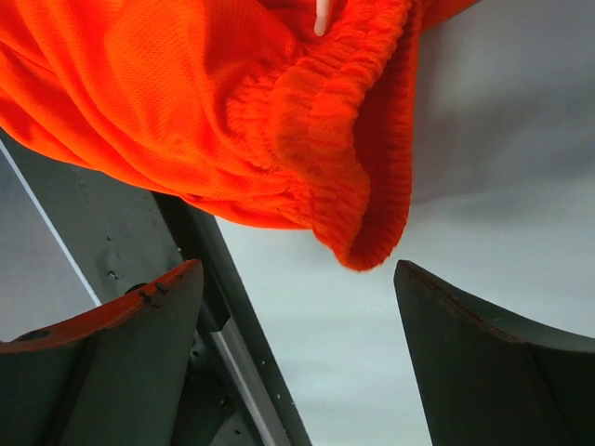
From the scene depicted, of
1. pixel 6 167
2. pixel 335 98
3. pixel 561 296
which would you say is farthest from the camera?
pixel 6 167

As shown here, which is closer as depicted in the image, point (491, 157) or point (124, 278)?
point (491, 157)

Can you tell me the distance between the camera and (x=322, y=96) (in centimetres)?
11.4

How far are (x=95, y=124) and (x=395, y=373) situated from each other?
0.252 metres

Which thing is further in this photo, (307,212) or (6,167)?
(6,167)

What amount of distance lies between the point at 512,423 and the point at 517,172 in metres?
0.137

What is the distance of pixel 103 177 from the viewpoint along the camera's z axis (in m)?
0.263

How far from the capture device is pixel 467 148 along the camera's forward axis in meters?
0.176

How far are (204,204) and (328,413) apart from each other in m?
0.212

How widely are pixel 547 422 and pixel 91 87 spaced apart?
0.699 feet

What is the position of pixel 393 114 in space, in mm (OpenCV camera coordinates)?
(34, -41, 136)

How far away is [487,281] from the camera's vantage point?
20.4 centimetres

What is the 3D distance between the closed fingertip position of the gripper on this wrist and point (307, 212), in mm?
42

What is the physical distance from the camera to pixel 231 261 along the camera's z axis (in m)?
0.269

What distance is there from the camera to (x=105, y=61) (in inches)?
6.70

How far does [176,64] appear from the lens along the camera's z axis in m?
0.146

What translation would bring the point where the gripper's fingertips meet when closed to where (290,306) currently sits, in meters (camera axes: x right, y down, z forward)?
(-0.007, 0.043, 0.116)

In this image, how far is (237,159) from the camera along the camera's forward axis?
16.3cm

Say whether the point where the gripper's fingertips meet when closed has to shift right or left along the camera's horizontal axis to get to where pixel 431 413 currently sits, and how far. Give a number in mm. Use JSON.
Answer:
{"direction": "right", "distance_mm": 40}

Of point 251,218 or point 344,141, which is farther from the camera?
point 251,218

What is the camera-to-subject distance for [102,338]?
2.90 inches

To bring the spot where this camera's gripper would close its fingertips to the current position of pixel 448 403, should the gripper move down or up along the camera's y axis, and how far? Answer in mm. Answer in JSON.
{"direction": "down", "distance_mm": 30}

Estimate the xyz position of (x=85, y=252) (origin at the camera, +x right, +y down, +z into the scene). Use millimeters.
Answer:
(-184, 23, 308)

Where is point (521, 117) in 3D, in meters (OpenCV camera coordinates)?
(0.099, -0.048, 0.162)

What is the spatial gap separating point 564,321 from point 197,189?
217mm

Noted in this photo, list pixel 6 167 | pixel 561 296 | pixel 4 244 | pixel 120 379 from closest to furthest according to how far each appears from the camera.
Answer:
1. pixel 120 379
2. pixel 561 296
3. pixel 6 167
4. pixel 4 244

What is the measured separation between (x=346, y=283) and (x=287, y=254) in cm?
4.3
